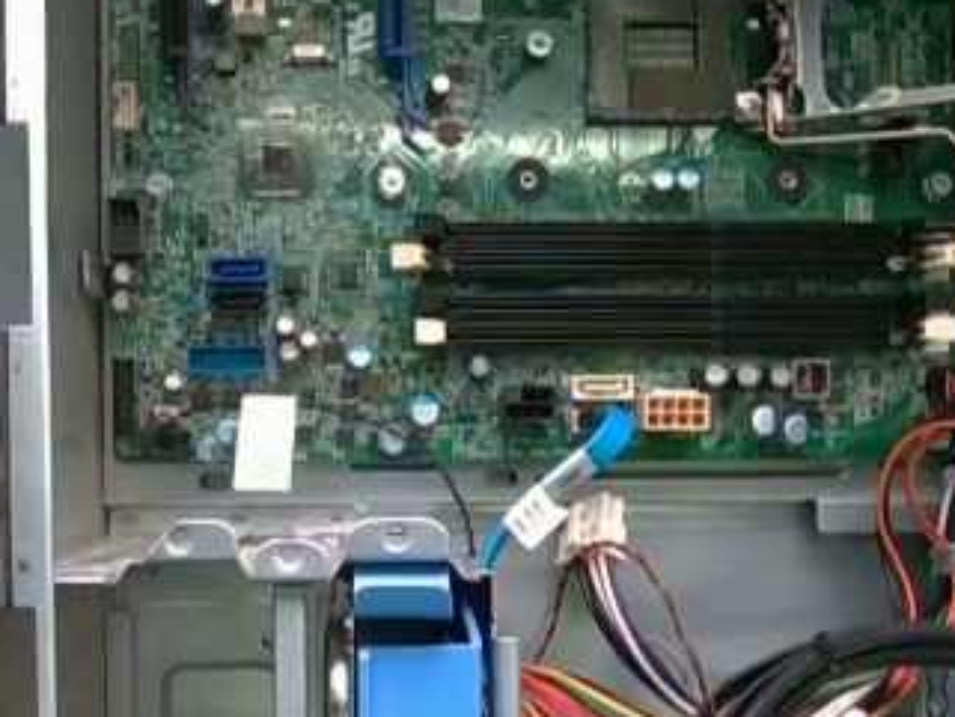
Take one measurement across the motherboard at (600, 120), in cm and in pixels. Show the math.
Physical span: about 22.4 cm
Endpoints: (108, 120), (908, 120)
Apparent span = 908 - 108 = 800 px
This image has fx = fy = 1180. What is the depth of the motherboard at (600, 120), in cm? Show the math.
Depth = focal length * physical span / apparent span = 1180 * 22.4 / 800 = 33.0 cm
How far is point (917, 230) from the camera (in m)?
0.32
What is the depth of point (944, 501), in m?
0.33
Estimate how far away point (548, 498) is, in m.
0.29
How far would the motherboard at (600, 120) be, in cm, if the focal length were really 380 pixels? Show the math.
Depth = focal length * physical span / apparent span = 380 * 22.4 / 800 = 10.6 cm
